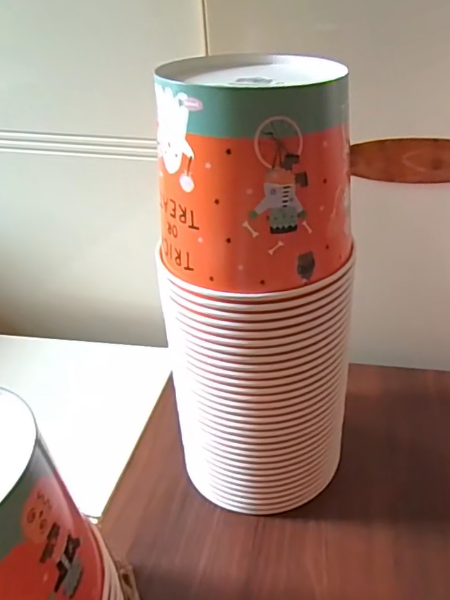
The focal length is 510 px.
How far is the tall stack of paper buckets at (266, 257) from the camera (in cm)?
42.8
